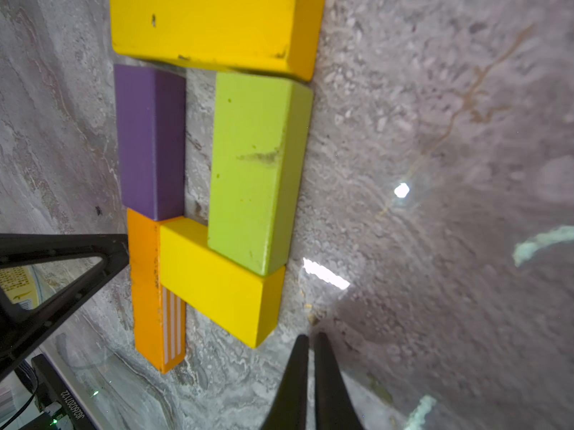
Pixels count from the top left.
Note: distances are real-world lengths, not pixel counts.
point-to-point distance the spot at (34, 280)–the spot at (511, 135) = 420 mm.
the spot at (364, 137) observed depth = 73 mm.
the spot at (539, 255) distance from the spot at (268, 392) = 78 mm.
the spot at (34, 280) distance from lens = 297 mm.
